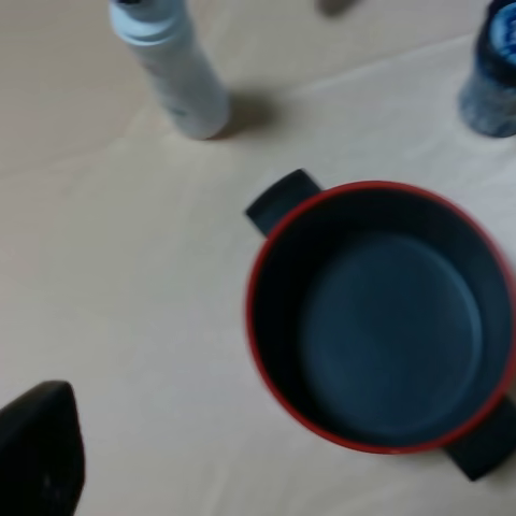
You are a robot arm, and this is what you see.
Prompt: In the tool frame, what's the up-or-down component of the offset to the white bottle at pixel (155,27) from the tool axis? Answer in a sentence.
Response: Seen from the wrist camera, the white bottle at pixel (155,27) sits off the gripper axis vertically, at 6 centimetres up.

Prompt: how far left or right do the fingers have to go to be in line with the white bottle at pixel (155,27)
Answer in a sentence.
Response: I need to move sideways to line up with the white bottle at pixel (155,27), and the move is 8 centimetres left.

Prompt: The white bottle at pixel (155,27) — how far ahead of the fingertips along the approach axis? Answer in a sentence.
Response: Along the tool axis, the white bottle at pixel (155,27) sits beyond the tool tip by 25 centimetres.

